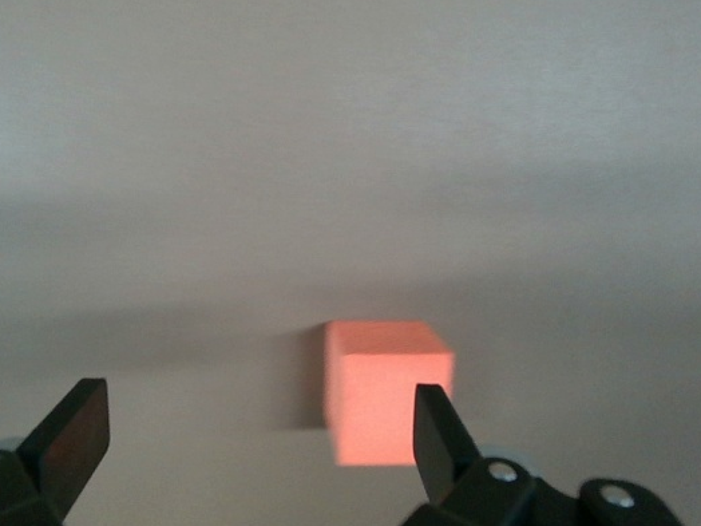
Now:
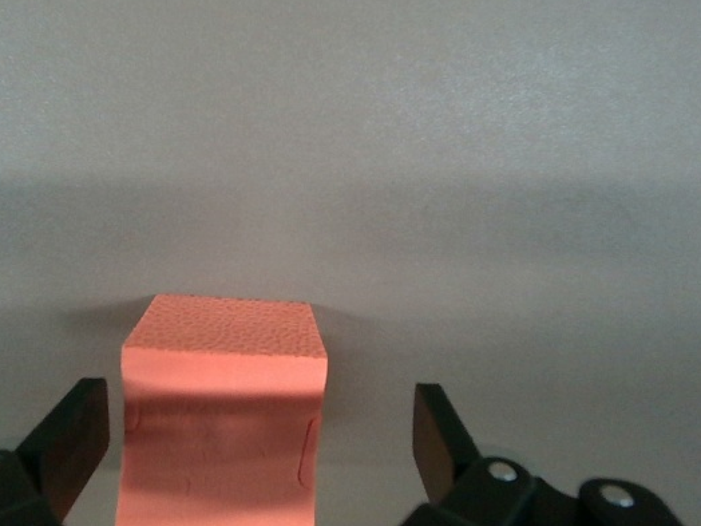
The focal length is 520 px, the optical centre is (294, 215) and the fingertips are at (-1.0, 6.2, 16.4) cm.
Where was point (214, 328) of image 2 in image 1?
[378, 340]
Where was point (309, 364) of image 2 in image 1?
[439, 359]
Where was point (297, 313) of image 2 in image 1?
[421, 326]
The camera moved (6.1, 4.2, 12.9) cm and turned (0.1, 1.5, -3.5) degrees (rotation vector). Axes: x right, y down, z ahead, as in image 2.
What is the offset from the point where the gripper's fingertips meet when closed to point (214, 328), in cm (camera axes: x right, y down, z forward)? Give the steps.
Match in image 1: (378, 340)
Lens distortion: small
Without the rotation = (378, 340) rotated by (-0.1, -1.5, 3.5) degrees = (356, 345)
Shift in x = 356 − 214 = 142 px
Pixels from centre = 356 − 294 = 62 px
Depth = (focal length × move right − pixels from centre × move ahead) / shift = (520 × 6.1 − 62 × 12.9) / 142 = (3172 − 799.8) / 142 = 2372.2 / 142 = 16.7 cm
Right of the camera = (x − centre x) × depth / focal length = (214 − 294) × 16.7 / 520 = -2.6 cm
Down from the camera = (y − centre y) × depth / focal length = (328 − 215) × 16.7 / 520 = 3.6 cm
From the fingertips = (right, down, depth) − fingertips = (-2.6, 3.6, 16.7) − (-1.0, 6.2, 16.4) = (-1.6, -2.6, 0.3) cm
Between the fingers? no
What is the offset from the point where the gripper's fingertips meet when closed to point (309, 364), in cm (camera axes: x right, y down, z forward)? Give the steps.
Match in image 1: (439, 359)
Lens distortion: small
Without the rotation = (439, 359) rotated by (-0.1, -1.5, 3.5) degrees = (416, 367)
Shift in x = 416 − 309 = 107 px
Pixels from centre = 416 − 294 = 122 px
Depth = (focal length × move right − pixels from centre × move ahead) / shift = (520 × 6.1 − 122 × 12.9) / 107 = (3172 − 1573.8) / 107 = 1598.2 / 107 = 14.9 cm
Right of the camera = (x − centre x) × depth / focal length = (309 − 294) × 14.9 / 520 = 0.4 cm
Down from the camera = (y − centre y) × depth / focal length = (364 − 215) × 14.9 / 520 = 4.3 cm
From the fingertips = (right, down, depth) − fingertips = (0.4, 4.3, 14.9) − (-1.0, 6.2, 16.4) = (1.4, -1.9, -1.5) cm
Between the fingers? no
